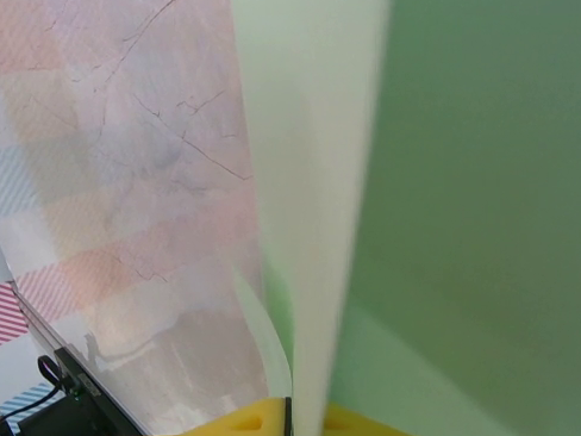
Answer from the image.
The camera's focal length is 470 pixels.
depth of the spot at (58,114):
0.231 metres
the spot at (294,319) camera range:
0.126 metres
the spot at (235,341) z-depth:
0.171 metres
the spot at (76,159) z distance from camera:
0.235 metres
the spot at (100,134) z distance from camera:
0.199 metres
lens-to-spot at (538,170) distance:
0.069 metres
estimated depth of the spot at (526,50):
0.065 metres
